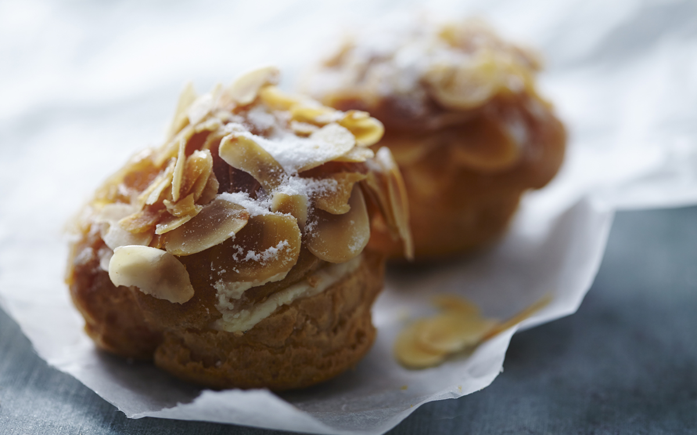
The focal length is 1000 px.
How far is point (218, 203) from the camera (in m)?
0.175
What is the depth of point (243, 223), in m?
0.171
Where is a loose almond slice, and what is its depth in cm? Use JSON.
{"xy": [391, 197], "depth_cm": 19.1}
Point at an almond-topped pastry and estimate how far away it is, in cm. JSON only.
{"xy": [243, 240], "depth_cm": 17.2}
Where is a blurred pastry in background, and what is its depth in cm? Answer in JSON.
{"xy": [448, 124], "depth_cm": 22.4}
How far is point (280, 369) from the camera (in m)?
0.182
